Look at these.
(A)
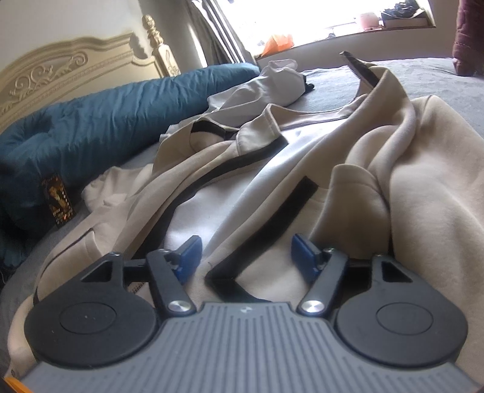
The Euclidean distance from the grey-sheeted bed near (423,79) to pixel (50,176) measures 997 mm.
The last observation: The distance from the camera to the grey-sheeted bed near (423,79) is 314 mm.
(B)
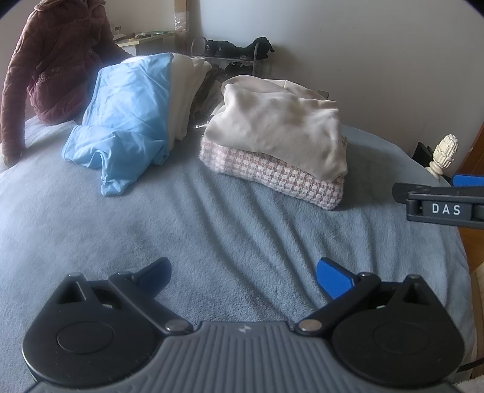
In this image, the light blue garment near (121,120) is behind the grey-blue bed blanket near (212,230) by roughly 63 mm.
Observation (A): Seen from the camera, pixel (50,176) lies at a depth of 495 mm.
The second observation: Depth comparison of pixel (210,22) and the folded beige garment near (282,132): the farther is pixel (210,22).
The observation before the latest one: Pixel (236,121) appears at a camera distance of 469 mm.
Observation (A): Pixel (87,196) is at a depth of 494 mm.
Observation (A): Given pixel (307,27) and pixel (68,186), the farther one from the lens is pixel (307,27).
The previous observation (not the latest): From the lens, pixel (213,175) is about 229 mm away.
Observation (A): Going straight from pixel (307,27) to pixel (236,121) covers 1564 mm.
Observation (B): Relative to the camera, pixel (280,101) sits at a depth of 372 mm.
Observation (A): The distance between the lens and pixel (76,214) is 475 mm.
